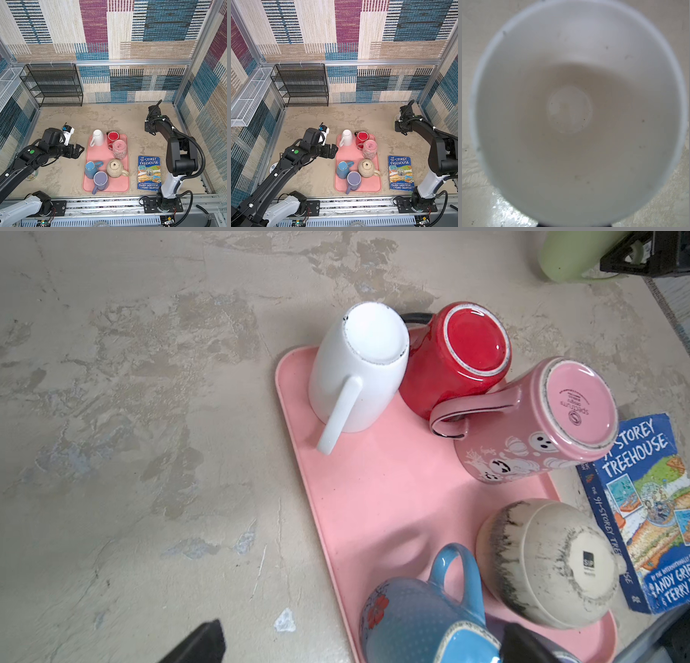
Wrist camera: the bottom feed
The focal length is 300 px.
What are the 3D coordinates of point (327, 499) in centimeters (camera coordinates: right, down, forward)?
(-1.5, 4.6, 28.7)

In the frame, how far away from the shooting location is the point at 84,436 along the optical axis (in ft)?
0.862

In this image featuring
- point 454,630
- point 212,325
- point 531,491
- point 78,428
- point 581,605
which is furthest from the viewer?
point 531,491

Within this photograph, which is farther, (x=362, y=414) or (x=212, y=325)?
(x=212, y=325)

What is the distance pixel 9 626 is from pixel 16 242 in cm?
31.1

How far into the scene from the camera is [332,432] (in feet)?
0.816

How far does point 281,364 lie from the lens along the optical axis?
0.996 ft

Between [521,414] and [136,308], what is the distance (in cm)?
36.2

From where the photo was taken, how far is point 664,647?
1.076ft

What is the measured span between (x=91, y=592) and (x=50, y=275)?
27.0cm

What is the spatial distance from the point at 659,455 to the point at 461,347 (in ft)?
1.054

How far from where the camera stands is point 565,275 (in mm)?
392

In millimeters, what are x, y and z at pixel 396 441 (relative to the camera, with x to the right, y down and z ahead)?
(55, -5, 318)

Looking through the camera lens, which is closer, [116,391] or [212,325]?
[116,391]

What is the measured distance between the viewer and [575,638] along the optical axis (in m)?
0.303

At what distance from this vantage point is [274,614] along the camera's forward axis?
0.847 feet

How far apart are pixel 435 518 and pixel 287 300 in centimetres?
27.2

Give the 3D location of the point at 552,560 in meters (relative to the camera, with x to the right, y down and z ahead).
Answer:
(0.160, 0.082, 0.225)

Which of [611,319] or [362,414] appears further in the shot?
[611,319]

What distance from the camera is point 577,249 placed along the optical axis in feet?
1.178

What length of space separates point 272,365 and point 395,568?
0.223m

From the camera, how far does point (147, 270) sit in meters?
0.311

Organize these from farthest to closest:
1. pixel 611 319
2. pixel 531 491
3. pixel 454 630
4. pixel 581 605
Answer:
1. pixel 611 319
2. pixel 531 491
3. pixel 581 605
4. pixel 454 630
